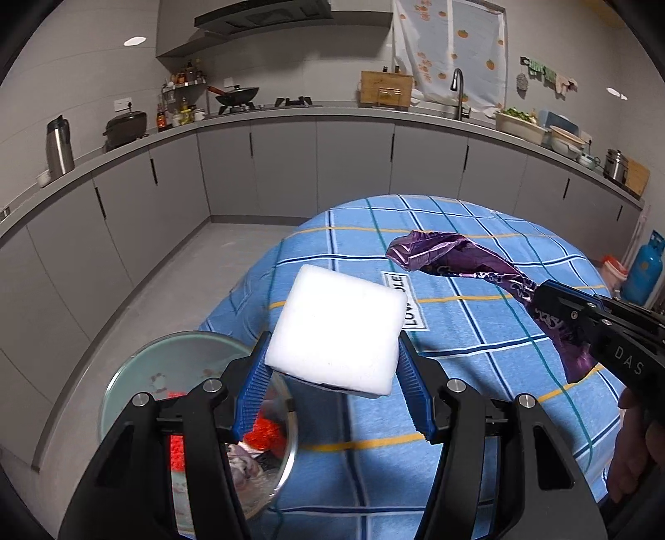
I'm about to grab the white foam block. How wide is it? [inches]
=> I'd estimate 2.1 in.
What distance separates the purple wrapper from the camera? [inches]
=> It's 6.4 in away.
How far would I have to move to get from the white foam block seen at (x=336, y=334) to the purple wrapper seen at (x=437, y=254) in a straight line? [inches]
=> Just about 3.8 in.
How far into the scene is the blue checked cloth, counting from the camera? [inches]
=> Close to 5.8 in.
